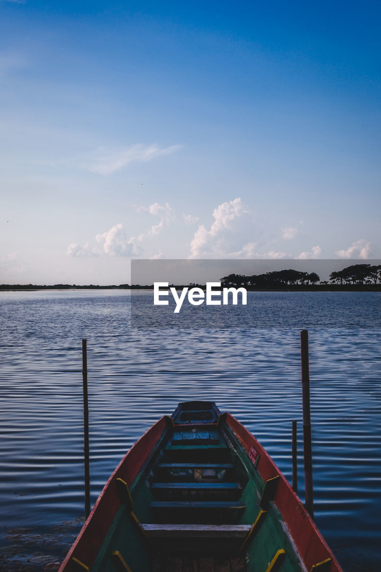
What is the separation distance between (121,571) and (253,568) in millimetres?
1688

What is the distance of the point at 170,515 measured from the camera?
22.6 ft

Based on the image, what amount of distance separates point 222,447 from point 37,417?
21.3ft

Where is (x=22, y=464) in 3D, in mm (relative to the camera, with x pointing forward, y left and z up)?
(9447, 3591, -3834)

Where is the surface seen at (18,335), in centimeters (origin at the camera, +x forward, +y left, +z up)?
(3778, 1461, -421)

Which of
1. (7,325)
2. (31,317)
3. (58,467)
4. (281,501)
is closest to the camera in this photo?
(281,501)

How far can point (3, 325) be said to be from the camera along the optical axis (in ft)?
155

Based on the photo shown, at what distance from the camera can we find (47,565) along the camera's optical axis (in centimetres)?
598

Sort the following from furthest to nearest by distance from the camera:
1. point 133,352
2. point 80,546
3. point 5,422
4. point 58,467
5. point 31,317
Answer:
point 31,317 → point 133,352 → point 5,422 → point 58,467 → point 80,546

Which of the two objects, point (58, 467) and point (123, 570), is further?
point (58, 467)

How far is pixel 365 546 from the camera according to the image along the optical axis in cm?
633

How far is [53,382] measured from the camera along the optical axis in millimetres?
18452

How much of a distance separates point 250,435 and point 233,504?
64.7 inches

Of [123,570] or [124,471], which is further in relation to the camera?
[124,471]

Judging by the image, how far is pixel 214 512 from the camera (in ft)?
22.4

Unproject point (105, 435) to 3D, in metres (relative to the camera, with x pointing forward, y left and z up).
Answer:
(11.54, 2.21, -3.92)

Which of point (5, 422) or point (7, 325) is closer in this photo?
point (5, 422)

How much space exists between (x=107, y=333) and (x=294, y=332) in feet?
55.6

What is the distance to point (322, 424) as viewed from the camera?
40.8 ft

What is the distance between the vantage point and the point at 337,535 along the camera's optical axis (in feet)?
21.7

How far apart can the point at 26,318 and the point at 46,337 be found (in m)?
24.5

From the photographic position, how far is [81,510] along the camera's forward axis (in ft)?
24.6

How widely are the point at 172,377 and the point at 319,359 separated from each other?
909 centimetres
